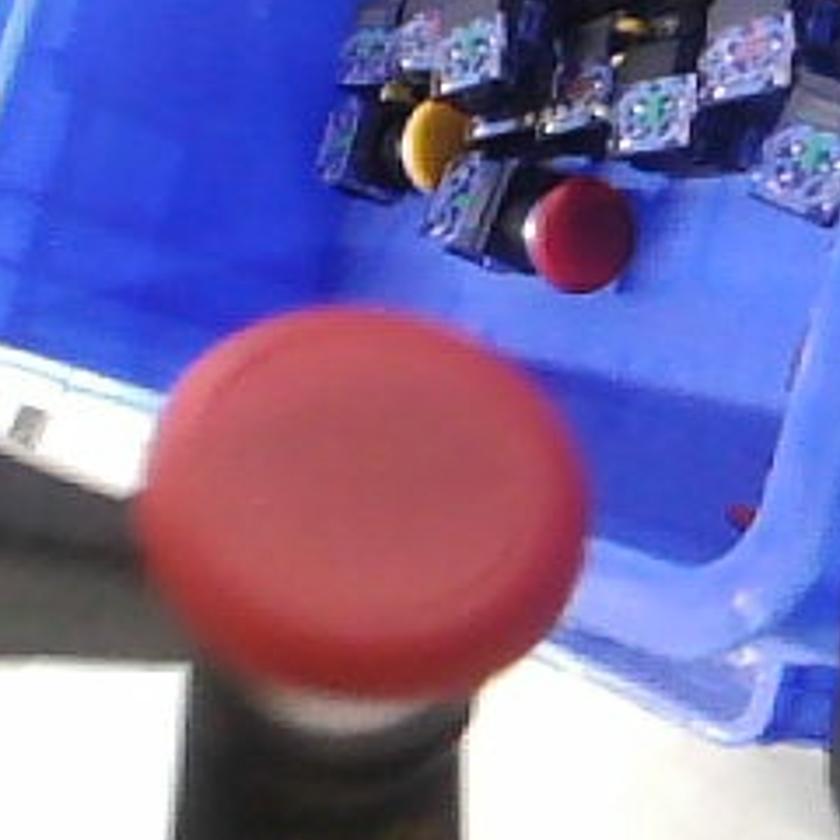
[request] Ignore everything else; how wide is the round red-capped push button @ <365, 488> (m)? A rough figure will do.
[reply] about 0.04 m
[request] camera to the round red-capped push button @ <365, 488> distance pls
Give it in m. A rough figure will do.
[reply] about 0.14 m
